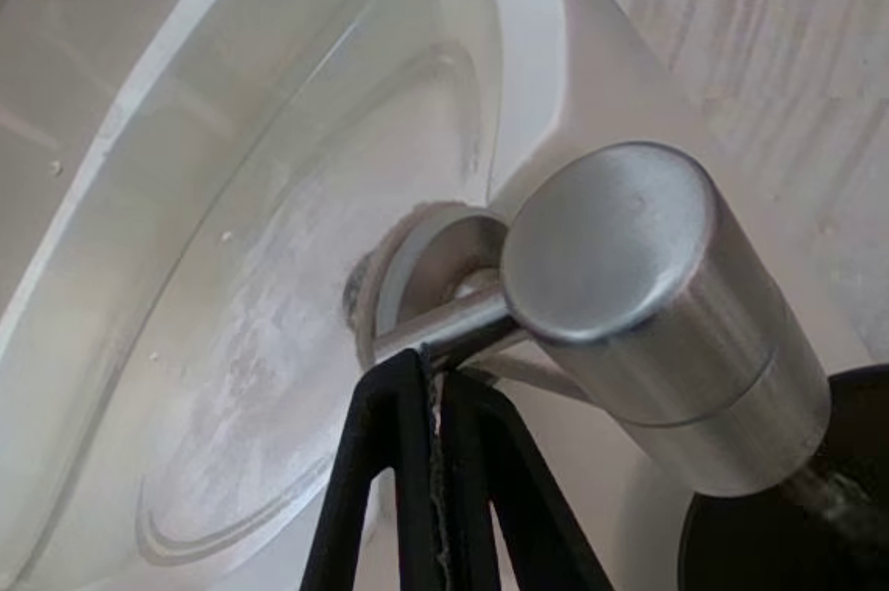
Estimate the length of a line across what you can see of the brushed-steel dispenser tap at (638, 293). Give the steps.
Actual span ≈ 2.7 cm
Edge pixels: (593, 403), (693, 160)
Span in the image = √((693 - 593)² + (403 - 160)²) = 263 px
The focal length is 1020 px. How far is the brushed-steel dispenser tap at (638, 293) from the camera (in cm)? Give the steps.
Depth = focal length × actual span / span in the image = 1020 × 2.7 / 263 = 10.5 cm
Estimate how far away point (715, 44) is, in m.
0.433
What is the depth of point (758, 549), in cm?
19.5
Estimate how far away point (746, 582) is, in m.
0.193
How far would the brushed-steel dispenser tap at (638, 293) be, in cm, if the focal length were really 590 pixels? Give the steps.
Depth = focal length × actual span / span in the image = 590 × 2.7 / 263 = 6.1 cm
